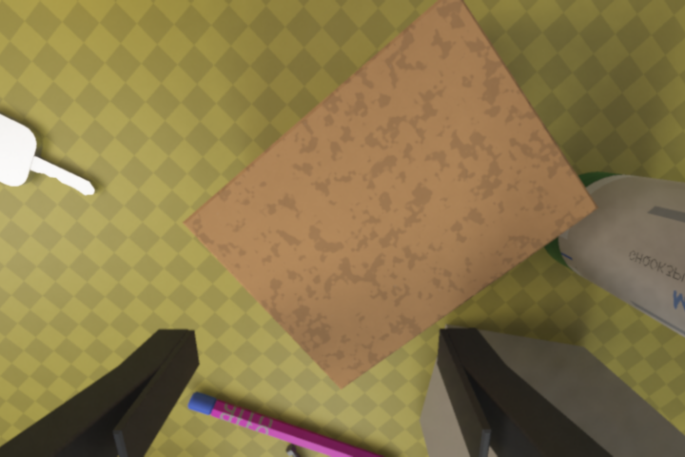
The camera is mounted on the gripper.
The forward distance from the fingertips along the gripper's pointing direction to the pencil at 274,427 is 1.8 in.
The forward distance from the fingertips along the gripper's pointing direction to the key at 12,151 is 2.1 in.
The forward distance from the fingertips along the gripper's pointing direction to point 577,386 is 0.8 in.
The side-to-side move that centers the gripper on the box at 395,197 is 0.8 in to the right.
Lining the jaws up with the pencil at 274,427 requires a translation of 1.1 in to the left and 3.1 in down.
Centering the tool tip on the key at 12,151 calls for a sideways translation of 5.0 in to the left.
In the wrist camera view, aligning the jaws with point 577,386 takes a move of 3.9 in to the right and 1.3 in down.
The TCP, moving up or down in the tool frame to center on the box at 395,197, needs to go 1.9 in up.
